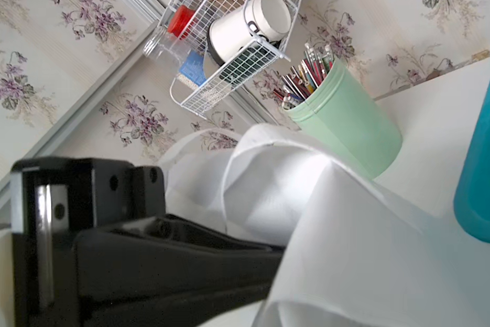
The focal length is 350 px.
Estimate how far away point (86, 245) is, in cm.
12.2
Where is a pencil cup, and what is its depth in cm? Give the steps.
Pixel: (341, 117)
Edges: (316, 88), (390, 163)
Size in the image = sqrt((390 - 316)**2 + (163 - 88)**2) = 105 px
Real size ~ 15.3 cm
Distance from the camera = focal length * real size / size in the image = 350 * 15.3 / 105 = 51.0 cm
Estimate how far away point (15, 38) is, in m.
0.681
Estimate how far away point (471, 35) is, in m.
0.539
